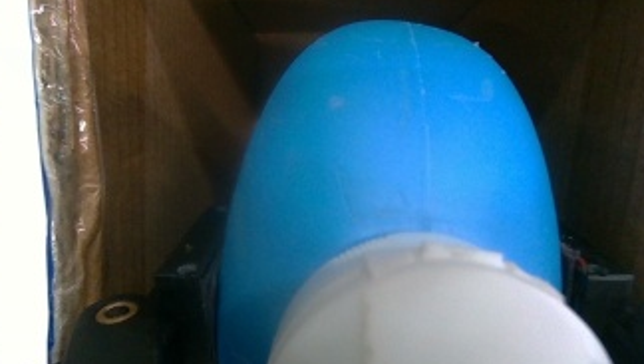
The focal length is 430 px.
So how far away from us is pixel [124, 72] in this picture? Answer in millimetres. ~80 mm
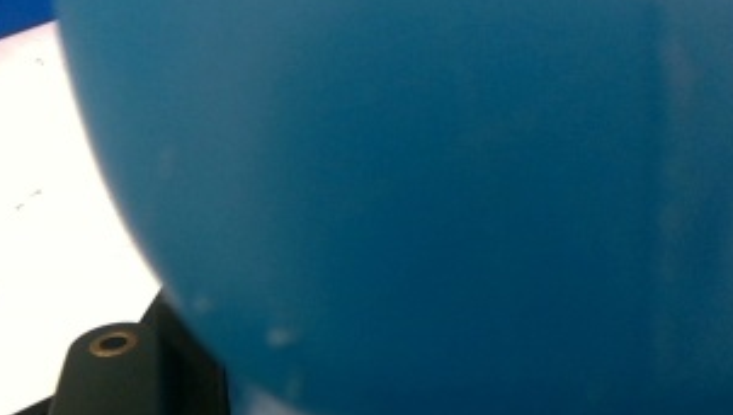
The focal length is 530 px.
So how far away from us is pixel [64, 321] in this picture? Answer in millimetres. ~187 mm
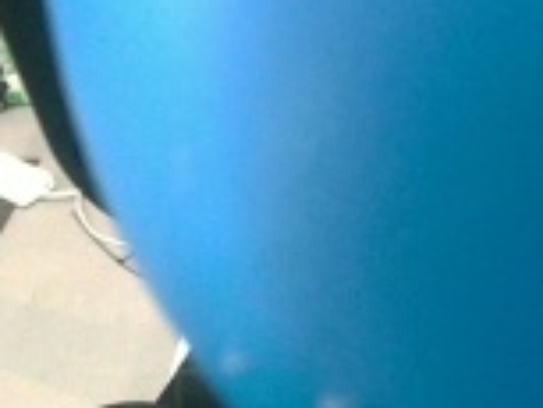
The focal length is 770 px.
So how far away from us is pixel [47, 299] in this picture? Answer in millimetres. ~1504 mm
